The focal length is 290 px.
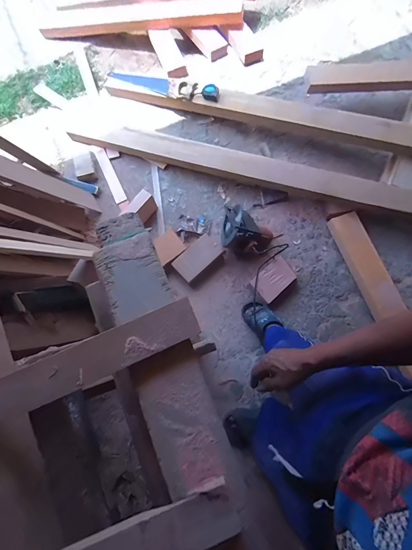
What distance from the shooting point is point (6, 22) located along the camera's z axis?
1767 mm

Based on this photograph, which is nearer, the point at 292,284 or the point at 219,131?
the point at 292,284

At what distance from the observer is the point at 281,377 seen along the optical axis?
54.8 centimetres

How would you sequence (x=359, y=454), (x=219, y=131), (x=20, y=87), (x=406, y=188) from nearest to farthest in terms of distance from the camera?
(x=359, y=454), (x=406, y=188), (x=219, y=131), (x=20, y=87)

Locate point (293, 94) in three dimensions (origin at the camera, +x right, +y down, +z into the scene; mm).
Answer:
(468, -964, 1537)

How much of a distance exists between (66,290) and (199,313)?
553 mm

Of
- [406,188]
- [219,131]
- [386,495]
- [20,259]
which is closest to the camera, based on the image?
[386,495]

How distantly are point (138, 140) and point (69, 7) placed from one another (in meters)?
1.171

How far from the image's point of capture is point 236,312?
4.333 feet

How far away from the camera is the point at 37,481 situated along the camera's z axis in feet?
1.997

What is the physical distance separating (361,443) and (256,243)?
0.934m

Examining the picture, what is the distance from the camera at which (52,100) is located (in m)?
1.569

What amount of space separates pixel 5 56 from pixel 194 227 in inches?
64.01

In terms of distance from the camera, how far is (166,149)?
1.432m

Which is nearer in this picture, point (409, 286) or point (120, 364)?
point (120, 364)

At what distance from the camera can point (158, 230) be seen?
4.552ft

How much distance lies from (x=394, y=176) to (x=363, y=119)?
1.006ft

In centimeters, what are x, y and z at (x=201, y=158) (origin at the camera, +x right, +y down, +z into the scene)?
(-2.2, -57.0, 141.6)

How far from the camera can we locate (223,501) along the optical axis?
52.4 centimetres

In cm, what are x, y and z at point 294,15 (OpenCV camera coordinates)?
(52.8, -154.7, 170.5)

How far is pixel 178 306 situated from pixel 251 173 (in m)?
1.028

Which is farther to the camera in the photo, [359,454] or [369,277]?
[369,277]

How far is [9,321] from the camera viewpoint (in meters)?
0.906
